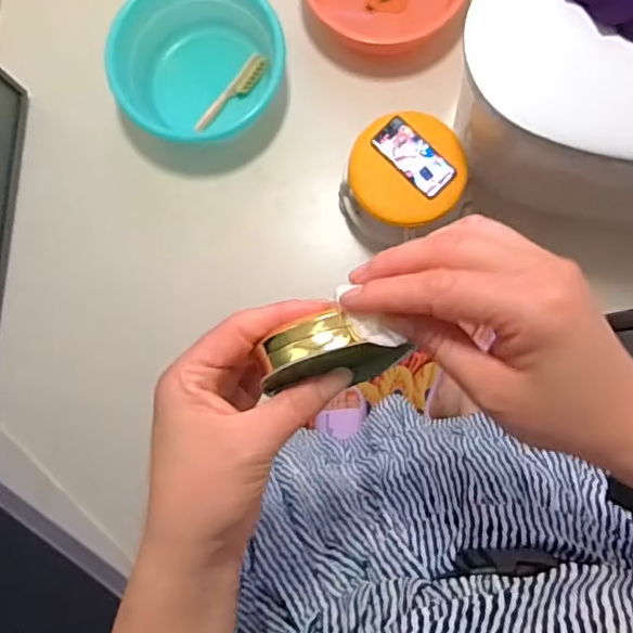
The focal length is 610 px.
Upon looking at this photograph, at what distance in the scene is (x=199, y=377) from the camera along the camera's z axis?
0.955ft

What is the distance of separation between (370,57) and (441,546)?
126.9 centimetres

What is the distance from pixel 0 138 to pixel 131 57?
1.214 feet

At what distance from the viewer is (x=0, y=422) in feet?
4.724

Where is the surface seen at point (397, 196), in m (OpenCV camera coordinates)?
(0.161, -0.240, 1.218)

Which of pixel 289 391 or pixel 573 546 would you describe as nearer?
pixel 289 391

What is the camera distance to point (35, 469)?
4.769ft

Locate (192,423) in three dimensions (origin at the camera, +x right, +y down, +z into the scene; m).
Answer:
(-0.057, 0.049, 0.282)

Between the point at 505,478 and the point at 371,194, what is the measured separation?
863 mm

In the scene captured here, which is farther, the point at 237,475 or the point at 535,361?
the point at 237,475

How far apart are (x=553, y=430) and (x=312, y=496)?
283 mm

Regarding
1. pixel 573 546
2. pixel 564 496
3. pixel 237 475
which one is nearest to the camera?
pixel 237 475

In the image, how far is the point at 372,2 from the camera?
1466 mm

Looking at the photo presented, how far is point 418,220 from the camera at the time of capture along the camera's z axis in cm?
122.3

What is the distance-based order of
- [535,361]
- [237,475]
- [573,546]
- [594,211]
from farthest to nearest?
1. [594,211]
2. [573,546]
3. [237,475]
4. [535,361]

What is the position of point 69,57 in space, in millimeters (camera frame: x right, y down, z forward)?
(-664, -696, 1641)

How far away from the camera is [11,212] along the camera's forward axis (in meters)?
1.458

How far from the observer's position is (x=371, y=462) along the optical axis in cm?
52.0

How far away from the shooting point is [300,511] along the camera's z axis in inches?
19.10

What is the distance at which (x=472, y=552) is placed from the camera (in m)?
0.362

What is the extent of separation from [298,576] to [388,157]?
3.099 feet

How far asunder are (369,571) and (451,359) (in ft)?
0.654

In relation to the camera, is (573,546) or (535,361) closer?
(535,361)
